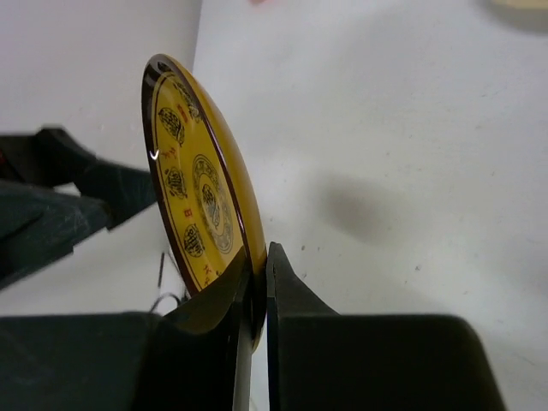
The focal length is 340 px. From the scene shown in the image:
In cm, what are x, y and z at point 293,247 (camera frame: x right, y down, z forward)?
(1.8, 4.0, 33.9)

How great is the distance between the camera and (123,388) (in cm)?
2.9

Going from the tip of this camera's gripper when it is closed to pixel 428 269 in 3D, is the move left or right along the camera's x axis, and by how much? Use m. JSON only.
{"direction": "right", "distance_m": 0.099}

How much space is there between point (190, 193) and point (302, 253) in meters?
0.153

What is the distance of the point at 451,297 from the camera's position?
0.630 feet

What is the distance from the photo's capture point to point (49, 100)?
0.670 metres

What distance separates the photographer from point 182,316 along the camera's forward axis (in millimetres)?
73

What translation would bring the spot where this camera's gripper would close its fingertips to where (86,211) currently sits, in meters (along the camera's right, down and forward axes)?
(-0.097, -0.017, 0.032)

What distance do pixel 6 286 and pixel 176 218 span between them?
0.100 m

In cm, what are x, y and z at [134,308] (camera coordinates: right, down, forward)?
(-35.0, 24.9, 83.2)

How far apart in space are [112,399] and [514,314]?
192 mm

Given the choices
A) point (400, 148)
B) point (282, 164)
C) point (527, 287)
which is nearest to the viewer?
point (527, 287)

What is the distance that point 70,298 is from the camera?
0.759m

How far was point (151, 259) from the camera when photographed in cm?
82.9

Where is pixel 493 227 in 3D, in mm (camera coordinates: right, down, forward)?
(114, 10, 175)

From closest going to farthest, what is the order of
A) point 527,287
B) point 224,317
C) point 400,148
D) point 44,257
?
point 224,317, point 527,287, point 44,257, point 400,148

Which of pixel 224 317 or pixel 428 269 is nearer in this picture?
pixel 224 317

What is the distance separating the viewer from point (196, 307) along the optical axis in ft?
0.262

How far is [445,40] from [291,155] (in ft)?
0.584

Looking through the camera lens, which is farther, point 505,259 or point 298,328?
point 505,259

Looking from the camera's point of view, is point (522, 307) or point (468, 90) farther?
point (468, 90)

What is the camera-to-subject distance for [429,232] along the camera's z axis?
0.679 ft

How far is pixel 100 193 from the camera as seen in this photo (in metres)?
0.282

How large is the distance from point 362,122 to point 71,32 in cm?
68.4

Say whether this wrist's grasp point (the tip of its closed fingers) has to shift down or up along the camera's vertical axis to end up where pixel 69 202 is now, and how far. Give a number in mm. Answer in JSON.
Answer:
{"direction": "up", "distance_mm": 22}

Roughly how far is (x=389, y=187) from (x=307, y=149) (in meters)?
0.110

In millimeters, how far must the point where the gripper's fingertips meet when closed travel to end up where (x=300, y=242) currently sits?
181
